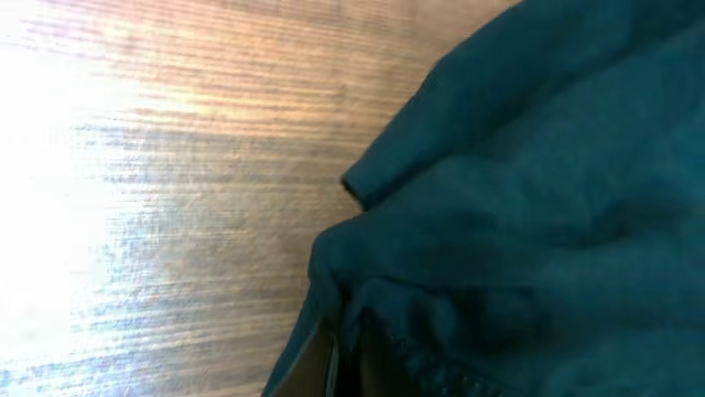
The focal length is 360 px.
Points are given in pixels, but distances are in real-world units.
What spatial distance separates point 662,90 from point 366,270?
177 mm

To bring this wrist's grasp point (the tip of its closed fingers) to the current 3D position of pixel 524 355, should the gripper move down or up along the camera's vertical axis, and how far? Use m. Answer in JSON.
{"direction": "down", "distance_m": 0.030}

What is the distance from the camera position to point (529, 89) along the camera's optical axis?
16.2 centimetres

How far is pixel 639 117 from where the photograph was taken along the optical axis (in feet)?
0.569

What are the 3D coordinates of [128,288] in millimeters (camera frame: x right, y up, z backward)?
(-69, -27, -108)

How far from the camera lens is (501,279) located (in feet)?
0.480

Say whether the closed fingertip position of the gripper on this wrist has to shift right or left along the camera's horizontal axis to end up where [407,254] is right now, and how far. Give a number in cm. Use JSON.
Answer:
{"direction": "right", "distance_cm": 2.2}

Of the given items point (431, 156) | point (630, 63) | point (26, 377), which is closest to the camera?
point (26, 377)

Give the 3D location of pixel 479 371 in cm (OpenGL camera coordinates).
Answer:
(5.0, -6.8, -14.0)

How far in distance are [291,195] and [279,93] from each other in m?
0.040

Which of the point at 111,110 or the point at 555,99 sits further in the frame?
the point at 555,99

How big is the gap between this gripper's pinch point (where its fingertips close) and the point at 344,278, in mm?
31

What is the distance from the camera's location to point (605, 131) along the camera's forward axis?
0.550ft

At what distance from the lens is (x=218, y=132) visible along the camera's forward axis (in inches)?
4.94

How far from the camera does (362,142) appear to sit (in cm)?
14.4

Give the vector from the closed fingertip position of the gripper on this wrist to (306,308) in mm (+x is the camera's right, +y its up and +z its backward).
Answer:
(-15, -3, -27)

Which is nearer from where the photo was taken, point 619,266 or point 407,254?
point 407,254

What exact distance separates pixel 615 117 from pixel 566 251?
0.071m

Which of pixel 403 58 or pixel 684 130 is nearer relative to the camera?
pixel 403 58

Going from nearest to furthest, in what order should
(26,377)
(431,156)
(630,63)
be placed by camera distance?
(26,377) < (431,156) < (630,63)

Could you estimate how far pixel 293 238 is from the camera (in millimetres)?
128

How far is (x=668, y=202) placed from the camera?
0.565 ft

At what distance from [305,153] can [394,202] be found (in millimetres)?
38

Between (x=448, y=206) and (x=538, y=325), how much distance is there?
64 millimetres

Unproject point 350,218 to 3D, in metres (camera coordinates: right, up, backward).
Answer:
(-0.001, -0.007, -0.133)

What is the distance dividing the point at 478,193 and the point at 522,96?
2.14 inches

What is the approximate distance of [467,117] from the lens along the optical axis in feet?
0.501
